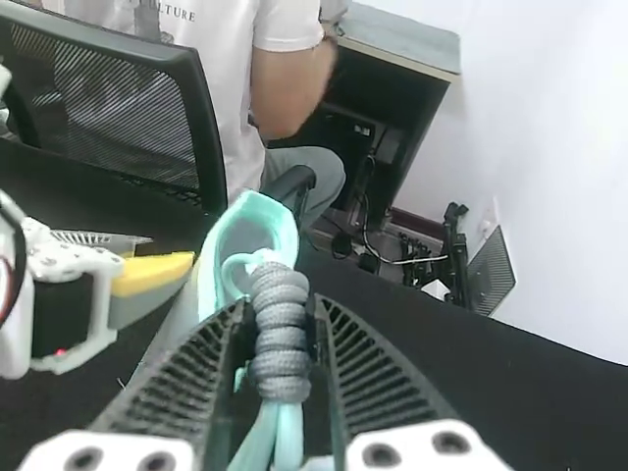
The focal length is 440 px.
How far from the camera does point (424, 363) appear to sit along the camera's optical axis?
0.438 m

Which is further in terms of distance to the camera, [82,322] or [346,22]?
[346,22]

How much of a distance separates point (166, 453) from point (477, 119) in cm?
134.1

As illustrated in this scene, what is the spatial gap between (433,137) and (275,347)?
1329 mm

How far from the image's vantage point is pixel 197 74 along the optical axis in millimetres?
467

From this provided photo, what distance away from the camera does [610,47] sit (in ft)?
2.826

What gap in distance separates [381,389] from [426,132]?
4.044 feet

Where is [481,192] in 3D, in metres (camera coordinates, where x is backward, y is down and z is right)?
(-1.277, -0.108, 0.493)

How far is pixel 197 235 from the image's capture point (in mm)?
495

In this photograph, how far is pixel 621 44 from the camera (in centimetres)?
83.1

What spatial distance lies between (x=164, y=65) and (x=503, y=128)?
3.365ft

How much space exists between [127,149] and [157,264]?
0.416m

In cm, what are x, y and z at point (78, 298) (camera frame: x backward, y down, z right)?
(-18.1, 2.8, -9.3)

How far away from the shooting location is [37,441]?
310 mm

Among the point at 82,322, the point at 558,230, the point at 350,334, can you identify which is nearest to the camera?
the point at 350,334

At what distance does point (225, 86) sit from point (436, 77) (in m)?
0.698

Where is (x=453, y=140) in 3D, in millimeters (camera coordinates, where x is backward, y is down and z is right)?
(-1334, -268, 433)

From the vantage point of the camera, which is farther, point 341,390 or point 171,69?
point 171,69

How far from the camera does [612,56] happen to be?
2.793ft

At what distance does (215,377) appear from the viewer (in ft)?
0.319

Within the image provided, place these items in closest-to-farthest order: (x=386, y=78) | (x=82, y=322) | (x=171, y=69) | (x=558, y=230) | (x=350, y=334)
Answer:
1. (x=350, y=334)
2. (x=82, y=322)
3. (x=171, y=69)
4. (x=558, y=230)
5. (x=386, y=78)

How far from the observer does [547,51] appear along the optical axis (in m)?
1.096
